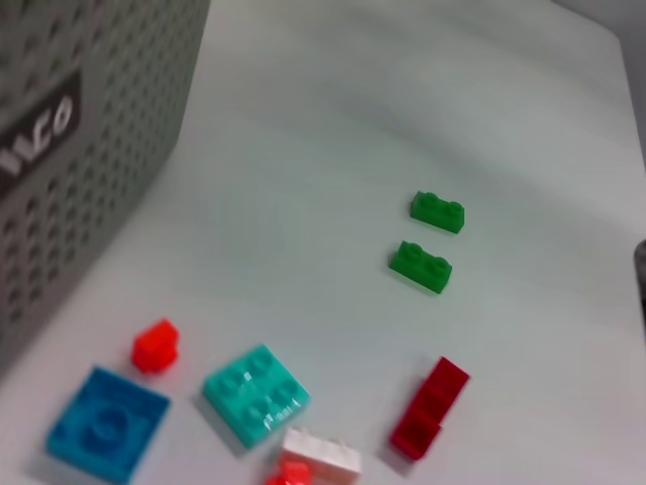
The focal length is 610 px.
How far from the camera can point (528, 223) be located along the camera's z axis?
40.5cm

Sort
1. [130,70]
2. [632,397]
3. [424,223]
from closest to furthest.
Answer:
[130,70] → [632,397] → [424,223]

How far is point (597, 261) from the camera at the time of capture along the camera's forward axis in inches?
15.72

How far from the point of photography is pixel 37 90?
6.18 inches

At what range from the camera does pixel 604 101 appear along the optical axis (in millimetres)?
584

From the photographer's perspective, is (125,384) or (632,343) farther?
(632,343)

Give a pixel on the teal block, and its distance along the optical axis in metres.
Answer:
(254, 393), 0.246 metres

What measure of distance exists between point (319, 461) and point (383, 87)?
0.315 metres

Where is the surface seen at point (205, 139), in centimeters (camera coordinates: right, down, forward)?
(-6.5, -6.2, 35.8)

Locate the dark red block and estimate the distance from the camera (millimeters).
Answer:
(431,408), 268 millimeters

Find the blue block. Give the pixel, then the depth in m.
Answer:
[108,420], 0.223 m

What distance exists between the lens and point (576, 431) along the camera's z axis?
0.296 meters

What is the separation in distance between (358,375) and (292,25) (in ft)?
1.027

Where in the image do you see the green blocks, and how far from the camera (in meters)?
(437, 210), 0.368 meters

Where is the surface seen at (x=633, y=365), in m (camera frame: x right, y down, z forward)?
(0.174, 0.065, 0.341)

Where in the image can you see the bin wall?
(62, 152)

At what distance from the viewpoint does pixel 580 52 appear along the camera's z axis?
2.140ft

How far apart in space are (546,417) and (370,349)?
9.0cm

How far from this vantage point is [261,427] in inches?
9.35

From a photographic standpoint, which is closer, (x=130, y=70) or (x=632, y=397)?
(x=130, y=70)

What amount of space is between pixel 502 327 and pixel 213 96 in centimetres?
22.3

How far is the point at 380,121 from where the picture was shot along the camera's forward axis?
43.4 cm
